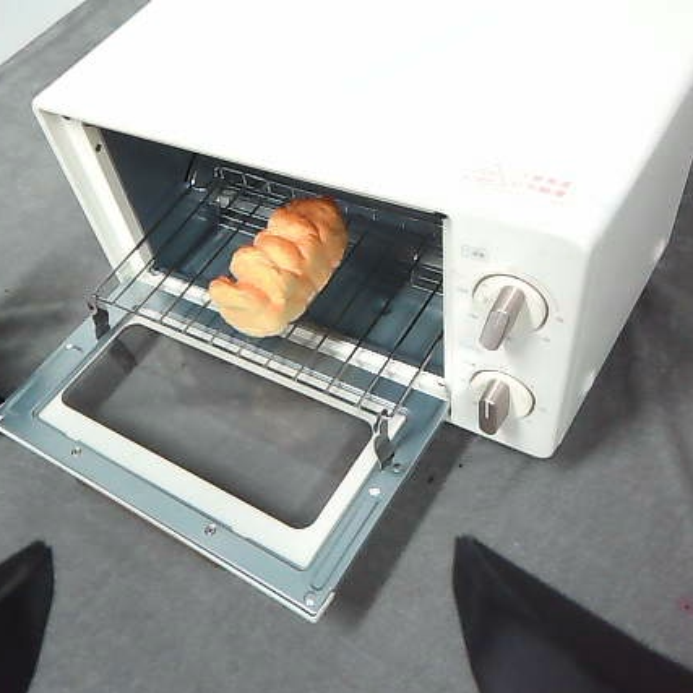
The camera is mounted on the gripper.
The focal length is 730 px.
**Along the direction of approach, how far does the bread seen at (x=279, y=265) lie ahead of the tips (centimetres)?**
About 34.4 centimetres

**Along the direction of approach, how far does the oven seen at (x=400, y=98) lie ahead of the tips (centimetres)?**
About 32.2 centimetres

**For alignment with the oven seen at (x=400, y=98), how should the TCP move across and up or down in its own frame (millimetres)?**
Right 80 millimetres, up 74 millimetres

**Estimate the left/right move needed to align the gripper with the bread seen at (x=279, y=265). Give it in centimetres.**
Right 1.7 centimetres

